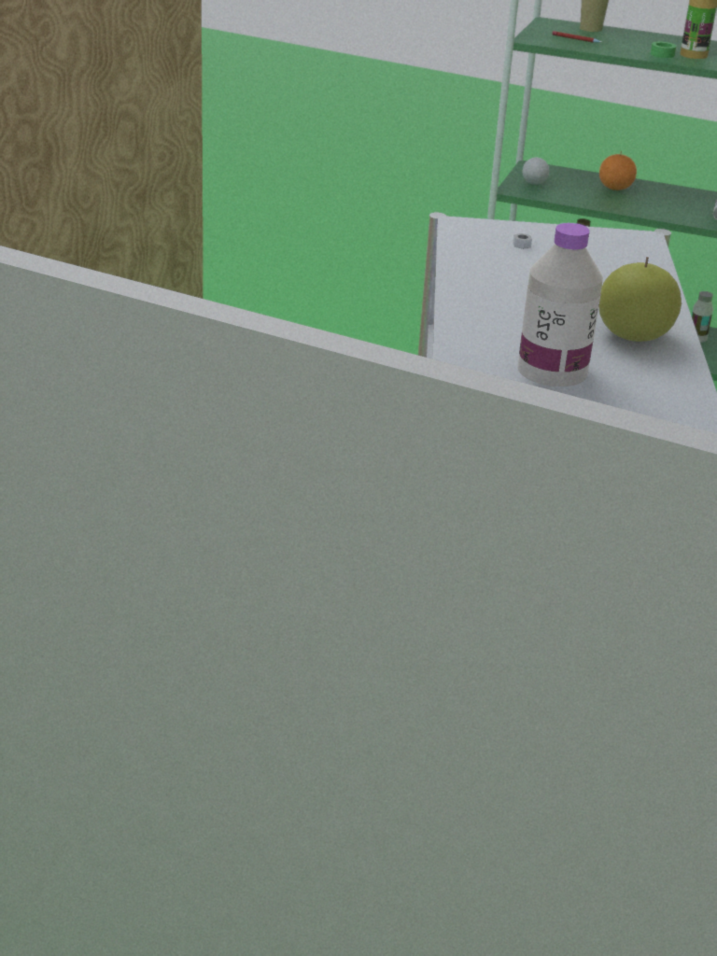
Input: Determine whether the bottle at <561, 311> or the spot at pixel <85, 172> is closer to the camera.
Output: The bottle at <561, 311>, I think.
Input: is the nut at <522, 241> further away than 100 cm from cam
Output: yes
Input: If you stretched a string from the nut at <522, 241> straight to the bottle at <561, 311>, how long would it be, in centimetres? Round it.
Output: Estimated: 33 cm.
Input: farther from camera: the spot at pixel <77, 338> or the spot at pixel <654, 220>?
Output: The spot at pixel <654, 220> is further.
Input: What's the depth to the spot at pixel <633, 305>, in centimetres? Round it.
Output: The camera is 131 cm from the spot at pixel <633, 305>.
Input: distance from camera to the spot at pixel <55, 8>, in centimetres? Round it.
Output: Close to 152 cm.
Input: Estimate depth: the spot at pixel <410, 338>. Answer in centimetres. Round it.
Output: It's 374 cm away.
